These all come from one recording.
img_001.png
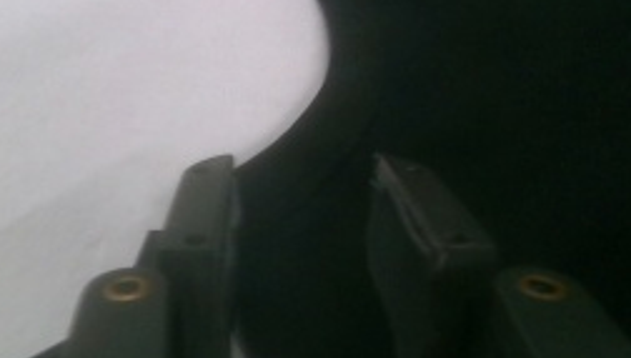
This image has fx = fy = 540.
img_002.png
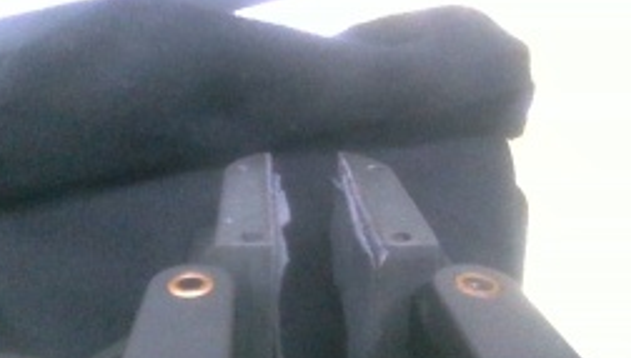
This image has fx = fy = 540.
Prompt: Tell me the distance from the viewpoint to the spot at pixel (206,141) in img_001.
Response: 0.146 meters

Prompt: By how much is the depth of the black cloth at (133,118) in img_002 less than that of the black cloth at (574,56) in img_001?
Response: 0.107 meters

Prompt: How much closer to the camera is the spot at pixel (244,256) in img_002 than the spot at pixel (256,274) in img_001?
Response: 0.050 meters

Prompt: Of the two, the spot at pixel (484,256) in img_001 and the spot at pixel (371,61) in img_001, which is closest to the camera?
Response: the spot at pixel (484,256) in img_001

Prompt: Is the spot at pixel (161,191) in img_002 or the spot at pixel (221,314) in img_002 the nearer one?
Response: the spot at pixel (221,314) in img_002

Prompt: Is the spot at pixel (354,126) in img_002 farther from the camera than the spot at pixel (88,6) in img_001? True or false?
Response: false

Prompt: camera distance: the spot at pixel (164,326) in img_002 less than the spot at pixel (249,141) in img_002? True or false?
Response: true

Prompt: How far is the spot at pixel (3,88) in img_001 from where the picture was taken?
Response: 0.135 meters

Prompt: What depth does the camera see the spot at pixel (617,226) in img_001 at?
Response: 0.176 meters

